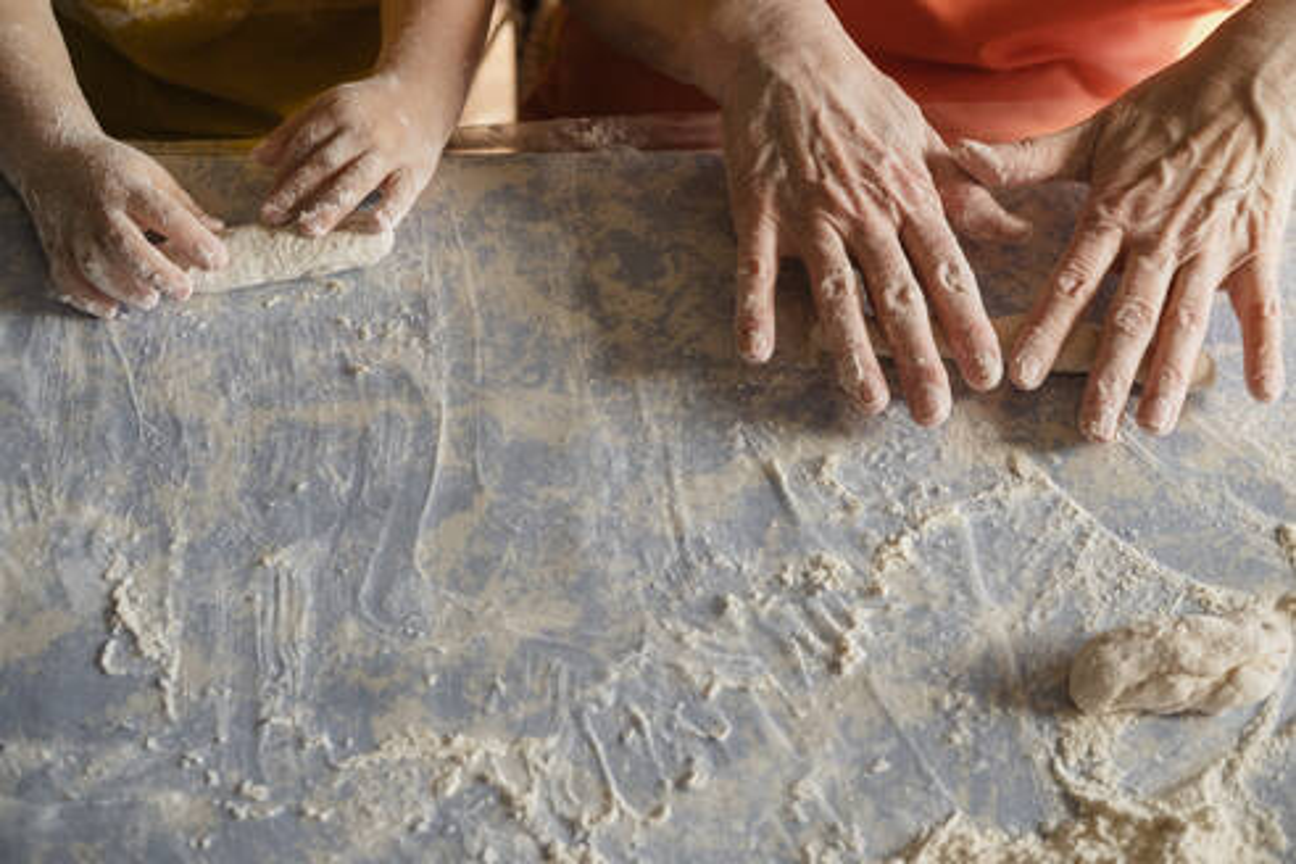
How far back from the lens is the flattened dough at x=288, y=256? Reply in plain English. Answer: Measured from the camera, the flattened dough at x=288, y=256 is 80.9 cm away.
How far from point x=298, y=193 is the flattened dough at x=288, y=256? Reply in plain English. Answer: distance from the flattened dough at x=288, y=256 to point x=298, y=193 is roughly 3.0 cm
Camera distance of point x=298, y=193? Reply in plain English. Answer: In camera coordinates, point x=298, y=193 has a depth of 81.3 cm.
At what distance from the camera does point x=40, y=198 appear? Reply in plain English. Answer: The range from the camera to point x=40, y=198 is 81.3 cm.
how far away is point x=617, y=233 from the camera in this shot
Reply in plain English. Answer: Point x=617, y=233 sits 85.0 cm from the camera.
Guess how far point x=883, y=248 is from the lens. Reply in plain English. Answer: The distance from the camera to point x=883, y=248 is 79.5 cm.
